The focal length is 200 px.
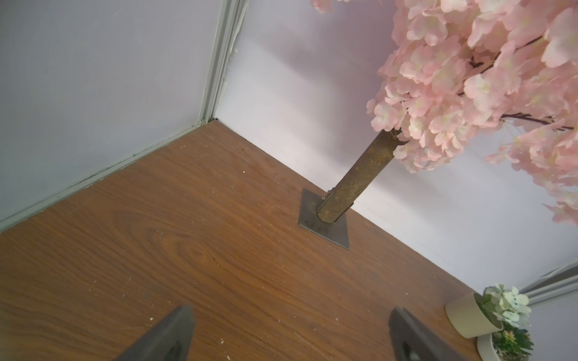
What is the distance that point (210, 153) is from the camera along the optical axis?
0.52 m

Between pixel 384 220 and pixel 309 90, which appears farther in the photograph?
pixel 384 220

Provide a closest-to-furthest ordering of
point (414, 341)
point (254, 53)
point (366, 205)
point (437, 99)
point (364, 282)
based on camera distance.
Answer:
point (414, 341), point (437, 99), point (364, 282), point (254, 53), point (366, 205)

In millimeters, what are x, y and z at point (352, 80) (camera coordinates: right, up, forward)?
(161, 278, 521)

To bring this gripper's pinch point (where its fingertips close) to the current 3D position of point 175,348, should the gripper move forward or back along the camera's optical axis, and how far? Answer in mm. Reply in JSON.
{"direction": "back", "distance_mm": 17}

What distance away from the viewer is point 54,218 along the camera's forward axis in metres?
0.27

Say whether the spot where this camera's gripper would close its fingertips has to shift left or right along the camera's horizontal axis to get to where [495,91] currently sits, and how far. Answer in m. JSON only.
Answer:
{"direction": "right", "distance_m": 0.220}

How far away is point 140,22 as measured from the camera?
31.2cm

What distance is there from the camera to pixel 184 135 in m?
0.52

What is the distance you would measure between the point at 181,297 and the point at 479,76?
441 mm

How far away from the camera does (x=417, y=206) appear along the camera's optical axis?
2.150ft

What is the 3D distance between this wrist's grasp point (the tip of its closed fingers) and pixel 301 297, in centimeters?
31.0

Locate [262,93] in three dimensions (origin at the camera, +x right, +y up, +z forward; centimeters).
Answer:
(-7.7, 27.8, 58.7)

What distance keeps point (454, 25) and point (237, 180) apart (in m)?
0.44

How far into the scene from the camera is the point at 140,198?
0.35 m

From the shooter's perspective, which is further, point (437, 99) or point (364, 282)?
point (364, 282)

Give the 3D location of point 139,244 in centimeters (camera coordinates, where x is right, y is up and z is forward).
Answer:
(-22.3, -6.6, 30.2)

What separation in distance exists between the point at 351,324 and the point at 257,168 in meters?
0.41

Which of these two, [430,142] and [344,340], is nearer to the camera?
[430,142]

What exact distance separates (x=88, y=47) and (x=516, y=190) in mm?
972

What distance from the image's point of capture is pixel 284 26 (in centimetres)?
49.7

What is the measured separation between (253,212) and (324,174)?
0.30 m

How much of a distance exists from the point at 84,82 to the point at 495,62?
0.51m

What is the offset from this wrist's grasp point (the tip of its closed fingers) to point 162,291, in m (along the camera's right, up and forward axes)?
(-0.174, -0.071, 0.182)

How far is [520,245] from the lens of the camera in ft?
2.14

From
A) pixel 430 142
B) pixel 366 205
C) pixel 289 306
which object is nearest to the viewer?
pixel 430 142

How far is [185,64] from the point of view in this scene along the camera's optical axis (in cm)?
44.7
